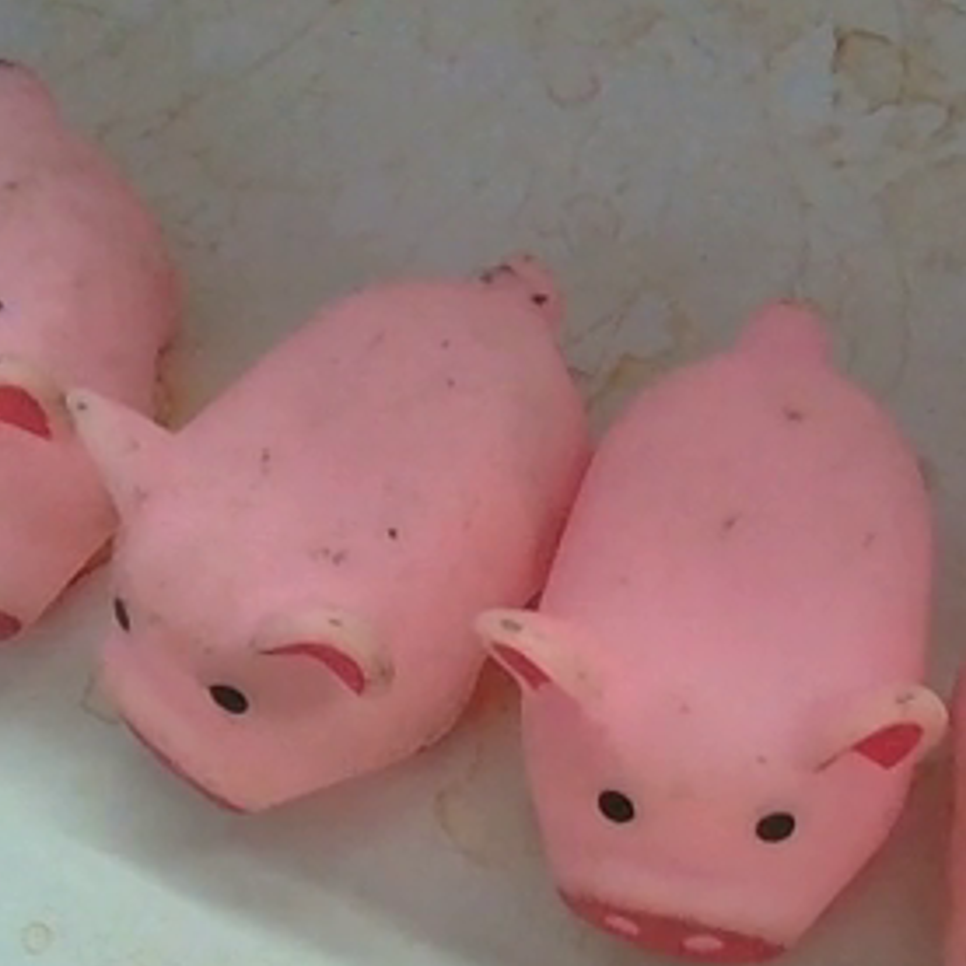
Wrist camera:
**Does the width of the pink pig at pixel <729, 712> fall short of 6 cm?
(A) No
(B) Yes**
(B)

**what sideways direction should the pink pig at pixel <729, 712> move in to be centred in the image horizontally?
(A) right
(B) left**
(B)

